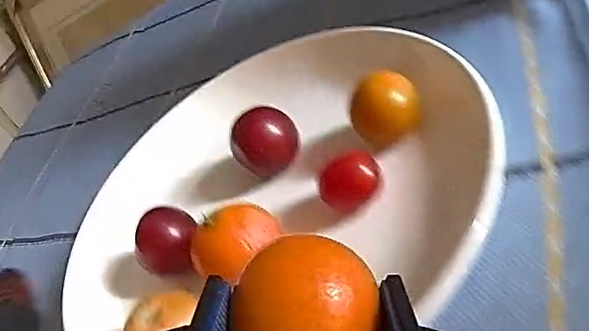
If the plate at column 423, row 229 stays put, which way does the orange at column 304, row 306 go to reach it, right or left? right
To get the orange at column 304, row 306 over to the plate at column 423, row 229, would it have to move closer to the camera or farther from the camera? farther
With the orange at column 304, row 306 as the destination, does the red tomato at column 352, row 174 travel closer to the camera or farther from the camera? closer
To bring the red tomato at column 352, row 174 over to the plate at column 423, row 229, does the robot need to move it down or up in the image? down
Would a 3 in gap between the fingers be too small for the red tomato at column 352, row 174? no
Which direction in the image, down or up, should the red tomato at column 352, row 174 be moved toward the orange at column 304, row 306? down
